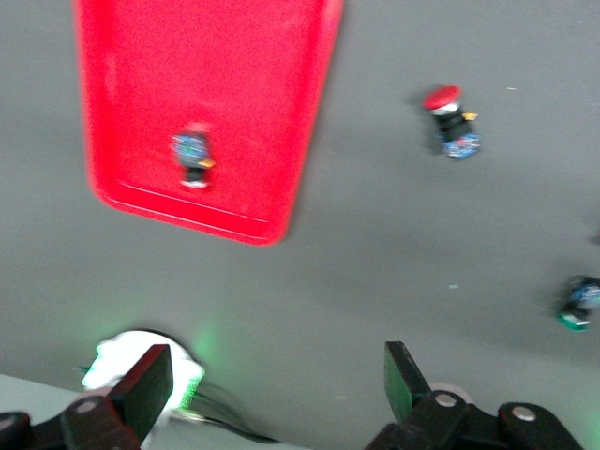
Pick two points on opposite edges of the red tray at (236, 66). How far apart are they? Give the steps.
True size ~ 27.7 cm
Edges: (84, 122), (313, 122)
Size in the image = 313 - 84 = 229 px
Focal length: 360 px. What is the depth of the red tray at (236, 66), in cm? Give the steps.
Distance from the camera = focal length * true size / size in the image = 360 * 27.7 / 229 = 43.5 cm
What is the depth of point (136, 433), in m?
0.120
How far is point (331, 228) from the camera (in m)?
0.507
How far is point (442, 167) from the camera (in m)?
0.448
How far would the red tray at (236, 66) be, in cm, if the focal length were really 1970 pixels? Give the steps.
Distance from the camera = focal length * true size / size in the image = 1970 * 27.7 / 229 = 238.3 cm
